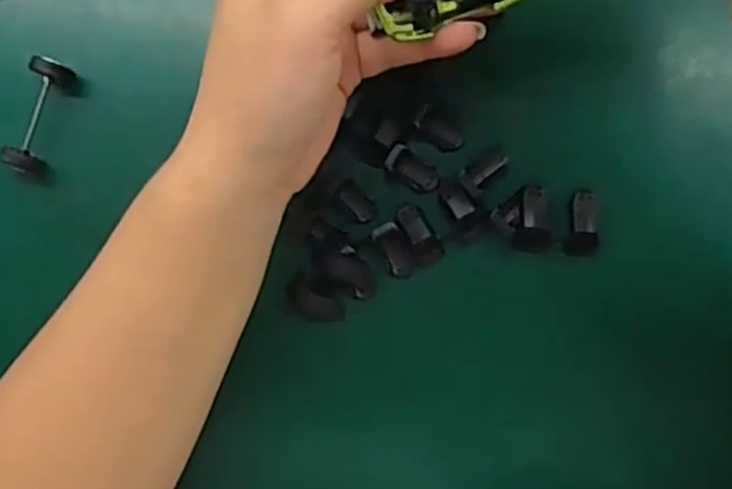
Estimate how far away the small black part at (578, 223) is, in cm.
34.0
